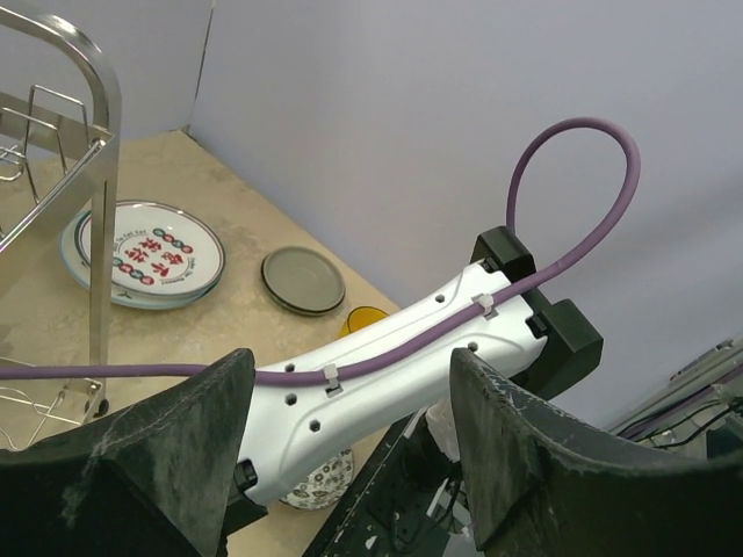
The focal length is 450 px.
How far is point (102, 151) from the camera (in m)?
0.274
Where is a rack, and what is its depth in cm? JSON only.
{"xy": [99, 145], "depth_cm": 27.9}
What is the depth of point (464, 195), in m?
0.743
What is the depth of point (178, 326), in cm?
62.9
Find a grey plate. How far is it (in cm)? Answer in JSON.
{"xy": [305, 283], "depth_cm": 77.7}
